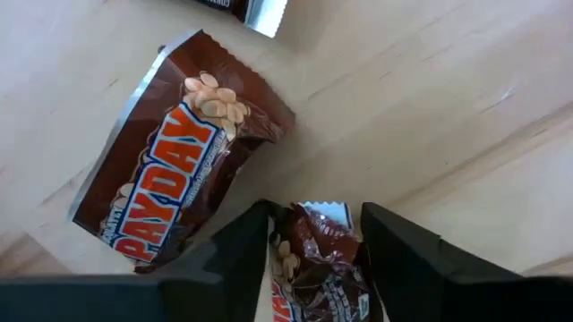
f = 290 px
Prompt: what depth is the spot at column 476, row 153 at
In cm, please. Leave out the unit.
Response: 9.8

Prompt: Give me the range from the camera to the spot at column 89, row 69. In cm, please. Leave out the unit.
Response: 9.7

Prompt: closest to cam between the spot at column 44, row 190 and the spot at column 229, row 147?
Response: spot at column 229, row 147

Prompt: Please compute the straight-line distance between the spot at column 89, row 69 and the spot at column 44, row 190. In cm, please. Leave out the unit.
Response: 5.6

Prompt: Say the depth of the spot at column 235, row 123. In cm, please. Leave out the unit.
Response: 7.9

